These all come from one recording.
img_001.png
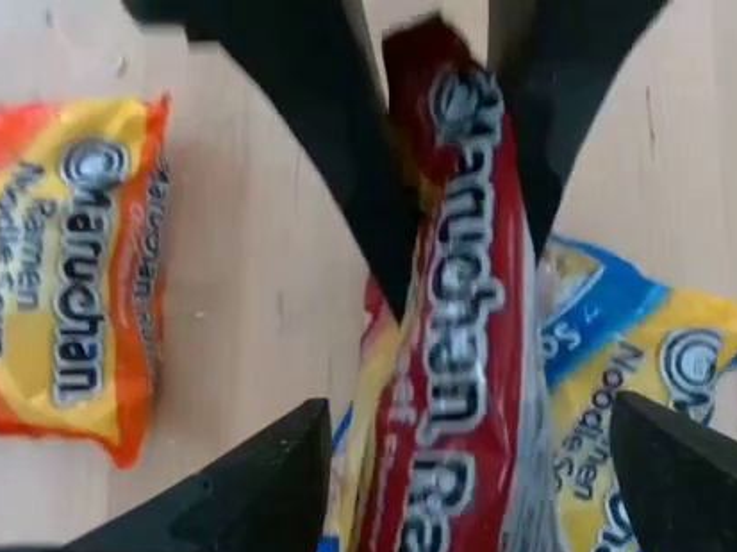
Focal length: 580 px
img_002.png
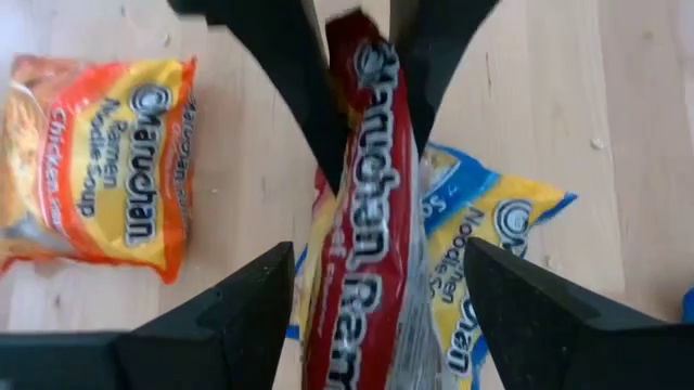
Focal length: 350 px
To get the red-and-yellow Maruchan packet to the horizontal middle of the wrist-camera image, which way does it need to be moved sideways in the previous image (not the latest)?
right
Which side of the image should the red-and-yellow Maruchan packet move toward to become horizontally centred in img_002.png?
right
